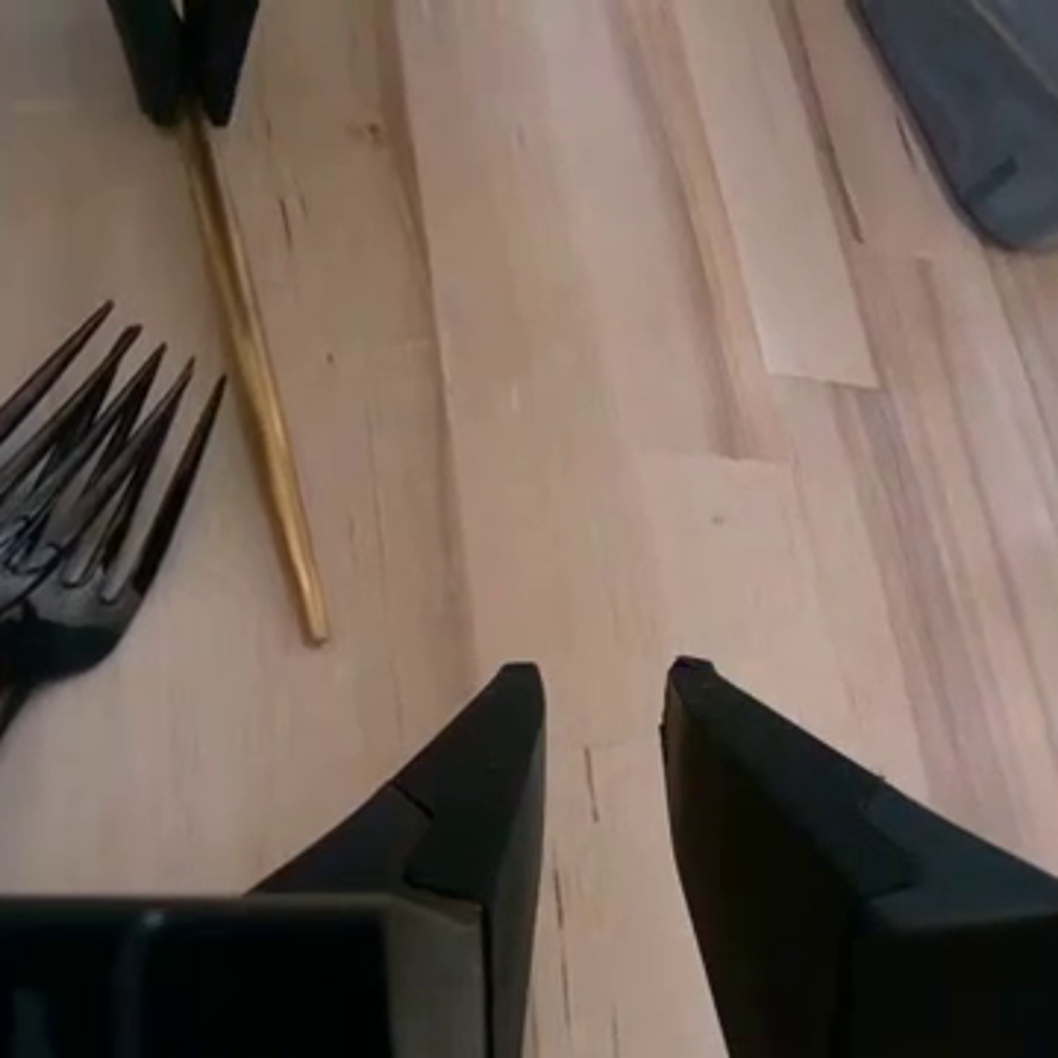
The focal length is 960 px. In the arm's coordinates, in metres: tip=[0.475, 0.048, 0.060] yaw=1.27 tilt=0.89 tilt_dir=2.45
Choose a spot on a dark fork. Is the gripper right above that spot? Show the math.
Dark fork: pixel (54, 633)
Spot straight below the gripper: (415, 795)
Gap right in the image ≈ -0.061 m
Gap up in the image ≈ 0.019 m
Image right, in the arm's axes = (cos(yaw), sin(yaw)) = (cos(1.27), sin(1.27)) = (0.296, 0.955)
Image up, in the arm's axes = (-sin(yaw), cos(yaw)) = (-0.955, 0.296)
Move = gap right · image right + gap up · image up = -0.061 · (0.296, 0.955) + 0.019 · (-0.955, 0.296) = (-0.036, -0.053) m
Goal = tip + move = (0.475, 0.048) + (-0.036, -0.053) = (0.439, -0.005) m
Distance to move = √((-0.036)² + (-0.053)²) = 0.064 m
Lined up (within 0.02 m)? 0.064 ≥ 0.02, so no
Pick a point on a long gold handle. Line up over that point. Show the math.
Long gold handle: pixel (224, 260)
Spot straight below the gripper: (415, 795)
Gap right in the image ≈ -0.046 m
Gap up in the image ≈ 0.098 m
Image right, in the arm's axes = (cos(yaw), sin(yaw)) = (cos(1.27), sin(1.27)) = (0.296, 0.955)
Image up, in the arm's axes = (-sin(yaw), cos(yaw)) = (-0.955, 0.296)
Move = gap right · image right + gap up · image up = -0.046 · (0.296, 0.955) + 0.098 · (-0.955, 0.296) = (-0.107, -0.015) m
Goal = tip + move = (0.475, 0.048) + (-0.107, -0.015) = (0.368, 0.033) m
Distance to move = √((-0.107)² + (-0.015)²) = 0.108 m
Lined up to begin with (within 0.02 m)? 0.108 ≥ 0.02, so no
